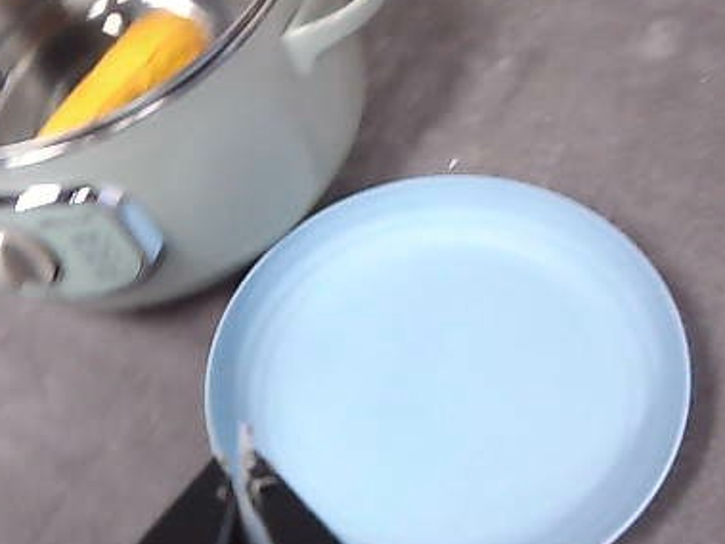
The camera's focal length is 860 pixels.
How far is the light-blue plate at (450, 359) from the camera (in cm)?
37.5
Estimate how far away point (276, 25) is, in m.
0.36
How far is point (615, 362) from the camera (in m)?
0.36
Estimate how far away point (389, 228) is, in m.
0.42
